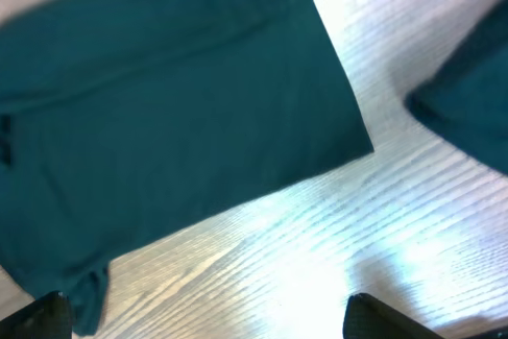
The left/right displacement of the black garment at pixel <132, 113> relative to the tool tip is 8.8 cm left.
Ignoring sideways offset, the black garment at pixel <132, 113> is ahead of the fingertips along the gripper's axis by 31.4 cm.
